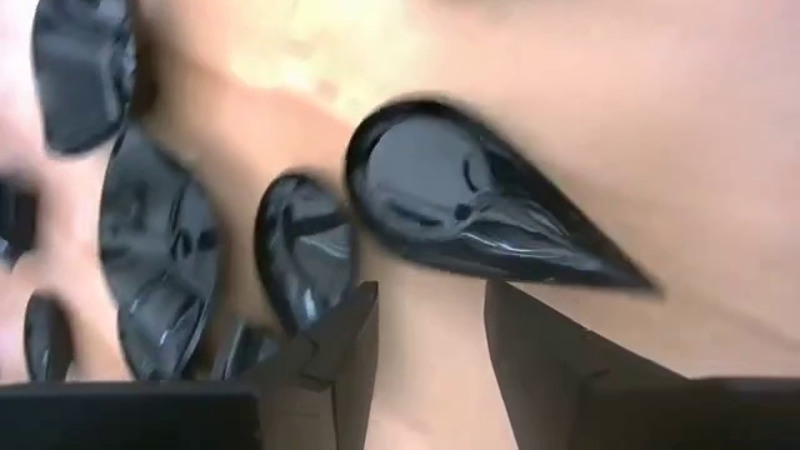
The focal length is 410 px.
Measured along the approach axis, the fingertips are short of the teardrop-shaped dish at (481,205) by 1.6 centimeters.
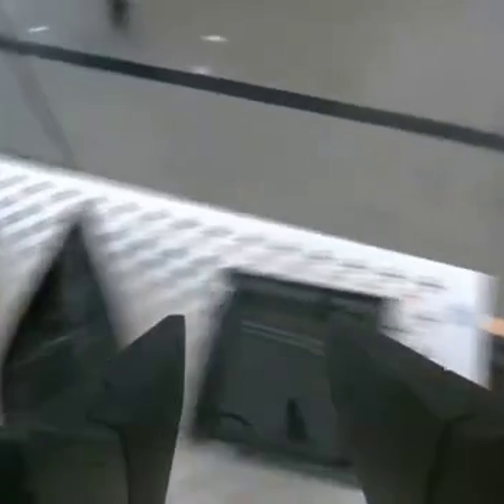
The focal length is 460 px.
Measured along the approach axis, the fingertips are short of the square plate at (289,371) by 4.7 centimeters.
